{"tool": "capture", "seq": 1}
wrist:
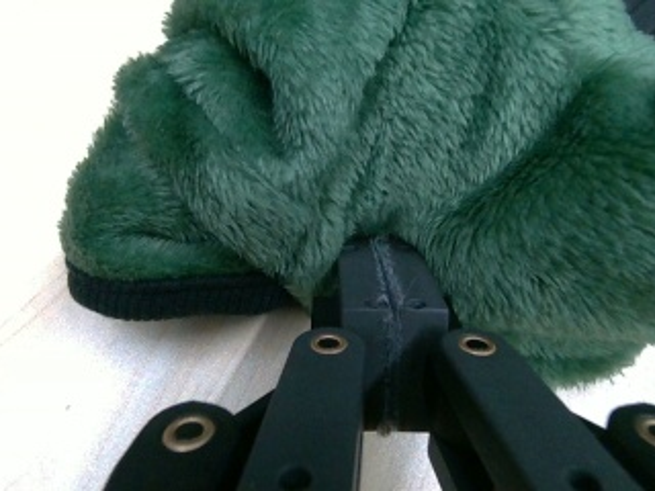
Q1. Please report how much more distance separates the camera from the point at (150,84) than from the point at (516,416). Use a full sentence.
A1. Seen from the camera, the point at (150,84) lies further off than the point at (516,416) by about 3.7 cm.

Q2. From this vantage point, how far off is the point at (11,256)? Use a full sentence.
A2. The point at (11,256) has a depth from the camera of 11.6 cm.

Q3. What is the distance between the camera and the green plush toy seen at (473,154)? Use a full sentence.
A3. The distance between the lens and the green plush toy seen at (473,154) is 8.5 cm.

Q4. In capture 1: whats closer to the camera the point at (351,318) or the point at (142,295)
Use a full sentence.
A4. Of the two, the point at (351,318) and the point at (142,295), the one nearest the camera is the point at (351,318).

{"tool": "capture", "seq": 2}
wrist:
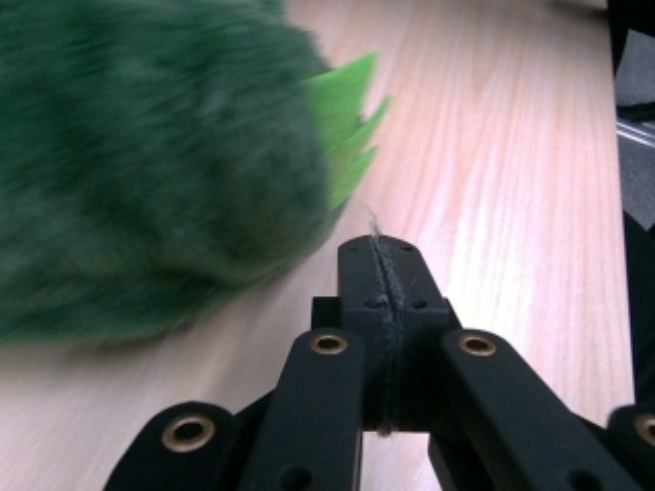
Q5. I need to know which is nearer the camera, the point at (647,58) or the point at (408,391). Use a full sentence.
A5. Comparing the point at (647,58) with the point at (408,391), the nearer to the camera is the point at (408,391).

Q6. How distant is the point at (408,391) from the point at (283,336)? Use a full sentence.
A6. The real-world distance between the point at (283,336) and the point at (408,391) is approximately 5.9 cm.

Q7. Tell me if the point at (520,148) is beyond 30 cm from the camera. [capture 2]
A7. No

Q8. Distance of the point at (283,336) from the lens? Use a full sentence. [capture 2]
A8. The point at (283,336) appears at a camera distance of 13.1 cm.

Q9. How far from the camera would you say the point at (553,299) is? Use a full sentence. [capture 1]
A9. In camera coordinates, the point at (553,299) has a depth of 8.5 cm.

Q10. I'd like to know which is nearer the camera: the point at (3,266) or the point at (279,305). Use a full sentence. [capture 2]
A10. Weighing the point at (3,266) against the point at (279,305) for camera distance, the nearer is the point at (3,266).

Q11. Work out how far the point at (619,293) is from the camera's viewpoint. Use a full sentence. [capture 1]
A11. The estimated depth of the point at (619,293) from the camera is 8.3 cm.

